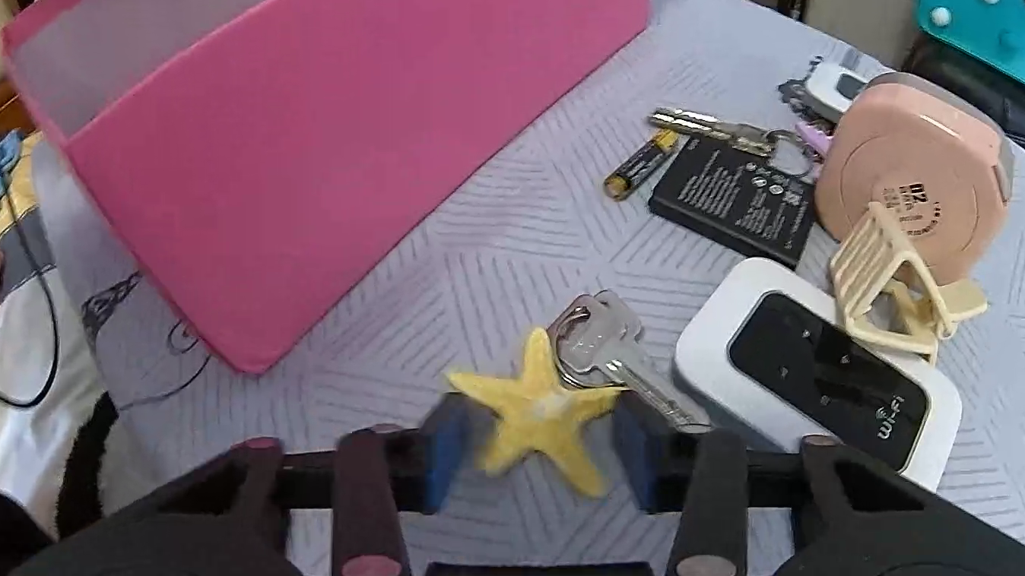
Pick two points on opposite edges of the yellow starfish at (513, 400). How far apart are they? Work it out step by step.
True size ≈ 4.5 cm
Opposite edges: (452, 387), (596, 419)
Size in the image = √((596 − 452)² + (419 − 387)²) = 148 px
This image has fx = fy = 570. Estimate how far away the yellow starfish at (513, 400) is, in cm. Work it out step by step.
Distance from the camera = focal length × true size ÷ size in the image = 570 × 4.5 ÷ 148 = 17.3 cm
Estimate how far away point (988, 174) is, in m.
0.144
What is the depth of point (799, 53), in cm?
29.9
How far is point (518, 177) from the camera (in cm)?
23.6
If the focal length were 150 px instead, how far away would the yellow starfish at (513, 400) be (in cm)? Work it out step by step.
Distance from the camera = focal length × true size ÷ size in the image = 150 × 4.5 ÷ 148 = 4.6 cm
